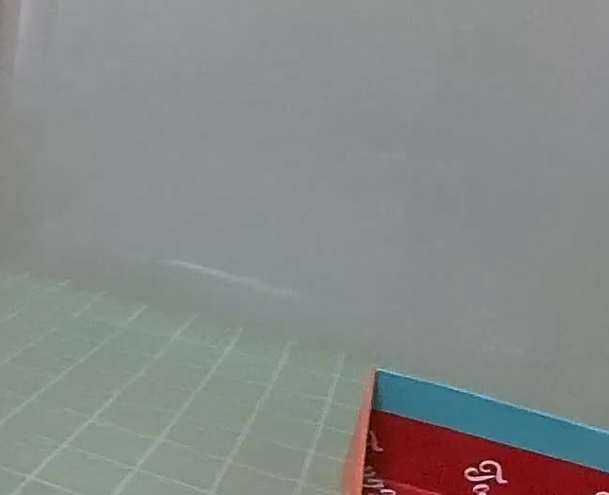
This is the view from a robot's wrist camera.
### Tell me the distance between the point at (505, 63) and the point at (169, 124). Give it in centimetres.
27.6cm

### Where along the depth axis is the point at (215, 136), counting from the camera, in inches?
22.6in

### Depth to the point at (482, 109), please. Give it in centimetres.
53.1cm

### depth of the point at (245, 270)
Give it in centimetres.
58.5cm

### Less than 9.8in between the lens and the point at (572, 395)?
no

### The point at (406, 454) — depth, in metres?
0.347m

